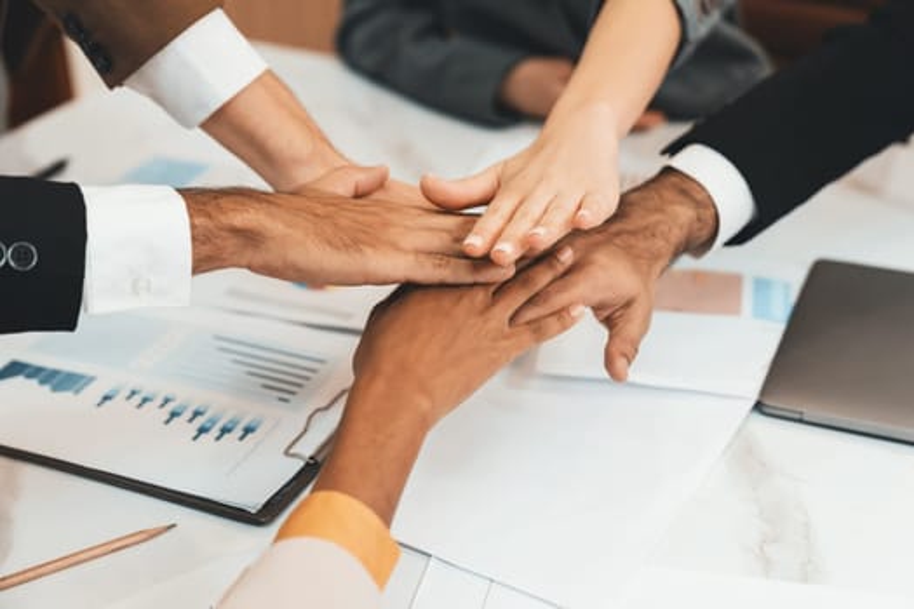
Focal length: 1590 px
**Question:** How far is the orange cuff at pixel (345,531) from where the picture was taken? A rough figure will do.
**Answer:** Its depth is about 922 mm.

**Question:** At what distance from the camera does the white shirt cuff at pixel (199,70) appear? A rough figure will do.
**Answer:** 1264 mm or so.

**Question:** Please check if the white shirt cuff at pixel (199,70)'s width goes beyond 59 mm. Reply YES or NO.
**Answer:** YES

